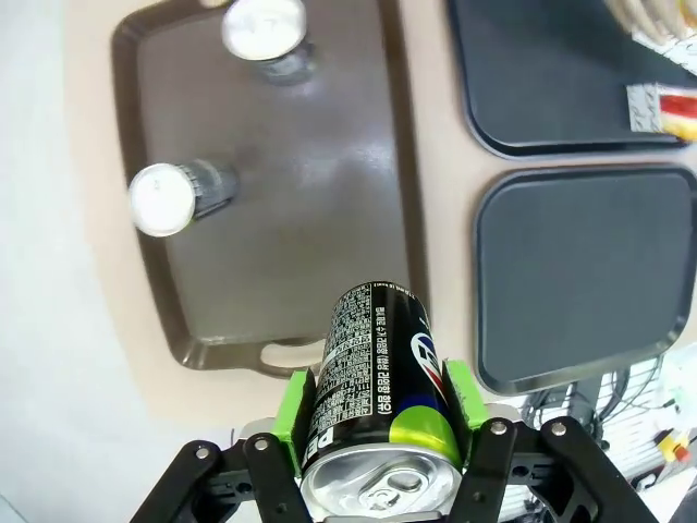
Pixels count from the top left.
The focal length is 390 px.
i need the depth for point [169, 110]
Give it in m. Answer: 0.337 meters
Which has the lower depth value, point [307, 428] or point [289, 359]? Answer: point [307, 428]
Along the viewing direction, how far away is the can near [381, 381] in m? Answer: 0.114 meters
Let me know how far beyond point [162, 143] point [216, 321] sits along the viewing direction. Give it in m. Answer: 0.071 meters
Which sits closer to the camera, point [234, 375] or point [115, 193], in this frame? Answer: point [115, 193]
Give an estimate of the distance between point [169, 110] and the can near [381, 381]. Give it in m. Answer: 0.358 meters
